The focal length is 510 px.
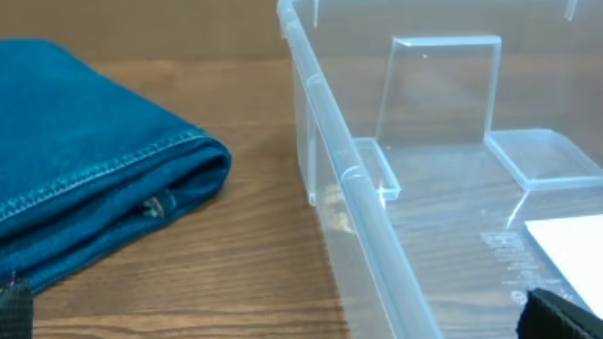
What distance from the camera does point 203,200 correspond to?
376 millimetres

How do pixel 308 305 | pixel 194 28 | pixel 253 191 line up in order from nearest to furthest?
pixel 308 305 → pixel 253 191 → pixel 194 28

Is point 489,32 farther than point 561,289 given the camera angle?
Yes

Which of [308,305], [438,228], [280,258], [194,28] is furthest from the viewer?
[194,28]

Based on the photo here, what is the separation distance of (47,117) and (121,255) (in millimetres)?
120

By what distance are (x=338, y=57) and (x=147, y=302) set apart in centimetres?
22.9

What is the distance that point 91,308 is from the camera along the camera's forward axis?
0.298 metres

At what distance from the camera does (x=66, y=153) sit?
31.9 cm

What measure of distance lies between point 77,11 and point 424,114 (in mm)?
403

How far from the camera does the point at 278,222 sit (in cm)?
36.6

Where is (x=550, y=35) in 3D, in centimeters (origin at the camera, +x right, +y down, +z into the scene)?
(20.5, -11.1, 41.9)

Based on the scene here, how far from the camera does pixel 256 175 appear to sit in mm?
411

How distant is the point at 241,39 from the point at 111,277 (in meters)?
0.362

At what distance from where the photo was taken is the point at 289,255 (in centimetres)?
34.1

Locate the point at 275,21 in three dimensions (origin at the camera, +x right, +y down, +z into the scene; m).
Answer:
(-0.031, -0.177, 0.592)

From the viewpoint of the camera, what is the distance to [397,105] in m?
0.429

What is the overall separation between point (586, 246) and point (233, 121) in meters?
0.302

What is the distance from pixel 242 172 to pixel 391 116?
0.439ft

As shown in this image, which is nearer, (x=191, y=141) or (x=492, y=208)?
(x=191, y=141)

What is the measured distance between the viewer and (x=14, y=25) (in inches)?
21.97

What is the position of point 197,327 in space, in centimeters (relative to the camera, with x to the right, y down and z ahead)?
(-5.9, 8.9, 29.2)

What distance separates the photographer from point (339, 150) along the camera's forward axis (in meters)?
0.207

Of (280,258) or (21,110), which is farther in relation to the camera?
(21,110)
